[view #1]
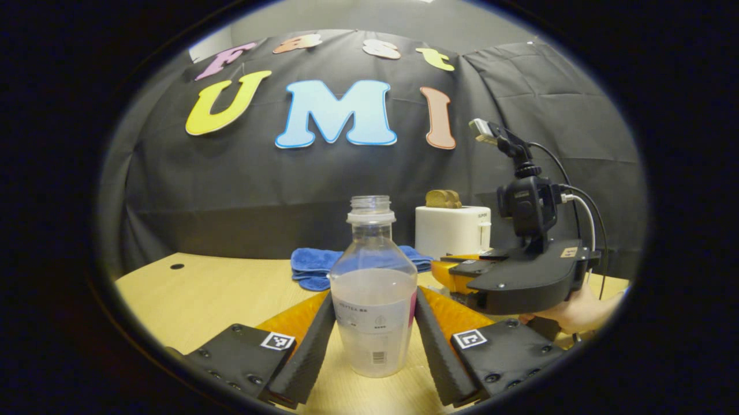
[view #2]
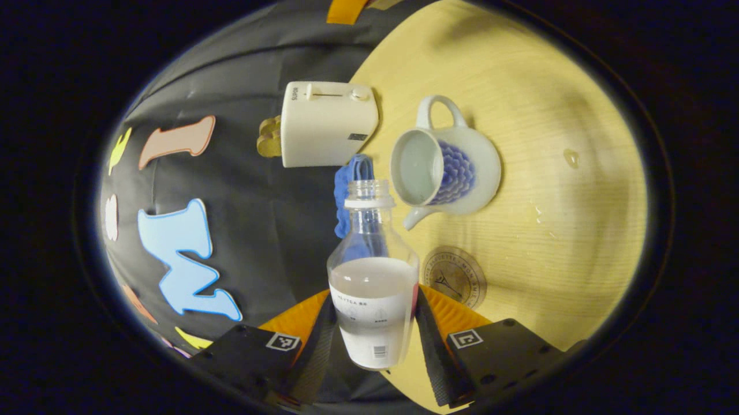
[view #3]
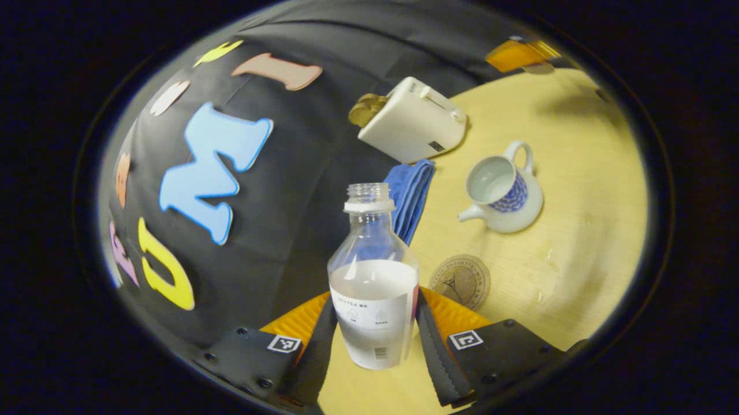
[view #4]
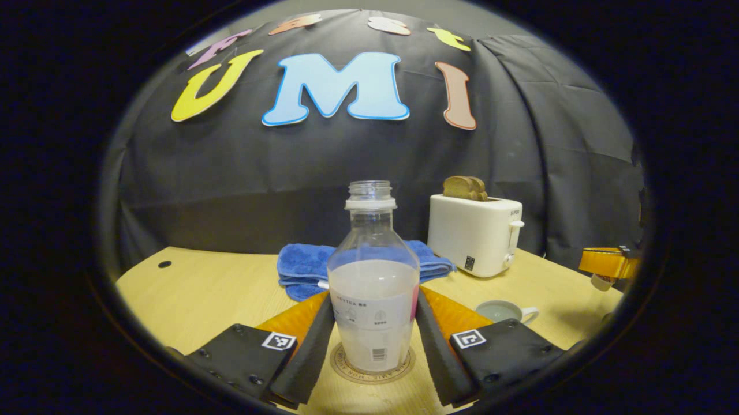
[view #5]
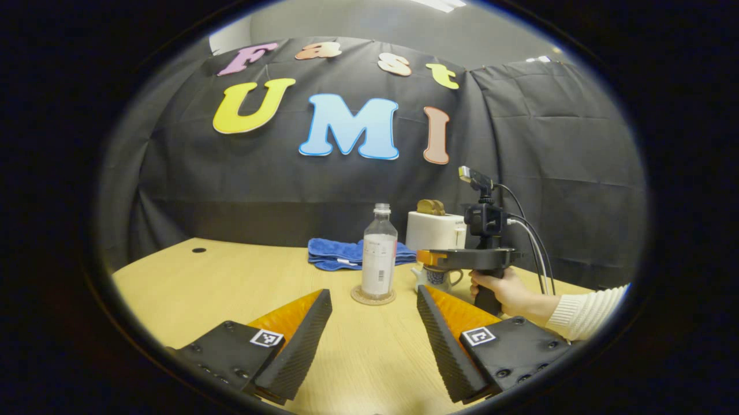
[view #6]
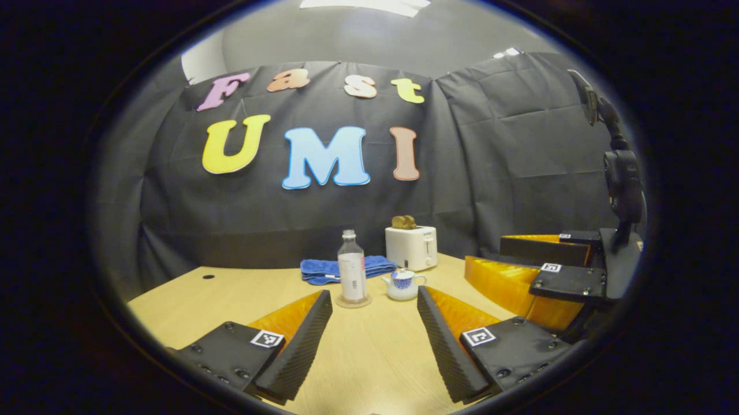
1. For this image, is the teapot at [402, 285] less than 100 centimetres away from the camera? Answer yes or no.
yes
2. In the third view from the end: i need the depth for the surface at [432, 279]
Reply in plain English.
Maybe 33.9 centimetres.
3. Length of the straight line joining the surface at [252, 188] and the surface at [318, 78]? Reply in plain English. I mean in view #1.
Just about 49.0 centimetres.
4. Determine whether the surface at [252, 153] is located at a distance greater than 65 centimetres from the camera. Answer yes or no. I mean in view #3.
no
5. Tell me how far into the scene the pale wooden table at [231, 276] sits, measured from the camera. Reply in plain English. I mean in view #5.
Its depth is about 32.2 centimetres.
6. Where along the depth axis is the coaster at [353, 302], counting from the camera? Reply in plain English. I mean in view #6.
I'd say 42.1 centimetres.
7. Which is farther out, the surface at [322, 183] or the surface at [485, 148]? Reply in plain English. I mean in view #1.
The surface at [485, 148] sits farther back.
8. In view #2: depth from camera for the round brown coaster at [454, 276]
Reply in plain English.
About 20.2 centimetres from the camera.
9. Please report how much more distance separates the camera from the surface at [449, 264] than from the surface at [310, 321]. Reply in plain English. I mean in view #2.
by 12.6 centimetres
